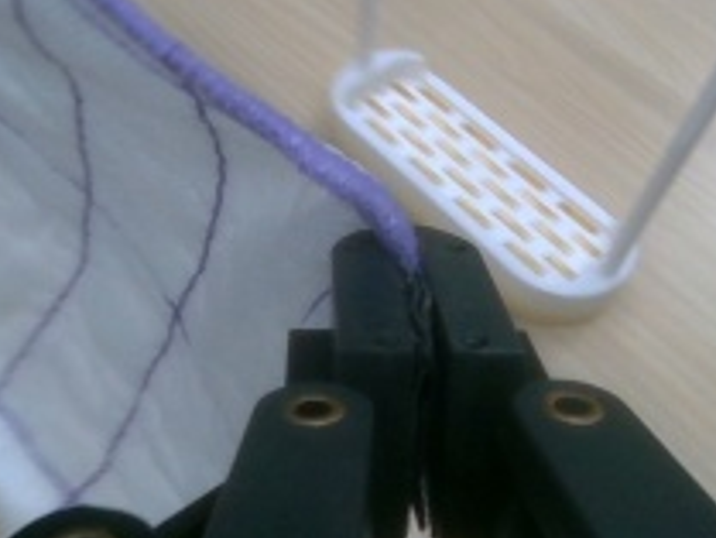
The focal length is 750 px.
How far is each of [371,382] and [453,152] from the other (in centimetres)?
29.3

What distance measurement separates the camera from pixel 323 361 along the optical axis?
0.275 feet

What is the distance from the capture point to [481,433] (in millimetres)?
78

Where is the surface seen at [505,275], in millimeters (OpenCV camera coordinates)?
(61, 3, 312)

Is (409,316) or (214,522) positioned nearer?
(214,522)

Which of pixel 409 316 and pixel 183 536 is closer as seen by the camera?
pixel 183 536

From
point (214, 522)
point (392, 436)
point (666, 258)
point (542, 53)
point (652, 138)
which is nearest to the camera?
point (214, 522)

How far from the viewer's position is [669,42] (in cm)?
43.3

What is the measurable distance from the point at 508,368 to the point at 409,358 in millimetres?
10

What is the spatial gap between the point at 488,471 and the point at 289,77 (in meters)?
0.345

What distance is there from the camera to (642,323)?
0.329 m

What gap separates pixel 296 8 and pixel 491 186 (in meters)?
0.170

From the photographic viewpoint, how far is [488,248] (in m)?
0.315

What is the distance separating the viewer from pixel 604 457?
0.064 m

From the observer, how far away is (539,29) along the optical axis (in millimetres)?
432

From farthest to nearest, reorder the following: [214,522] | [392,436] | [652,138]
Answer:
[652,138], [392,436], [214,522]

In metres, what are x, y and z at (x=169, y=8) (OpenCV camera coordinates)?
(-0.109, -0.151, 0.420)

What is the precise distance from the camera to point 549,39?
428mm

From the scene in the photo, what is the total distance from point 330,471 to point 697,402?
0.943 ft

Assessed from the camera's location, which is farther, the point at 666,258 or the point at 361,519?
the point at 666,258

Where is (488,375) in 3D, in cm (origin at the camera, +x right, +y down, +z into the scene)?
(1.3, 1.1, 7.7)

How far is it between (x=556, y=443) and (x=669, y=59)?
41.4 cm

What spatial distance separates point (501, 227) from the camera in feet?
1.104
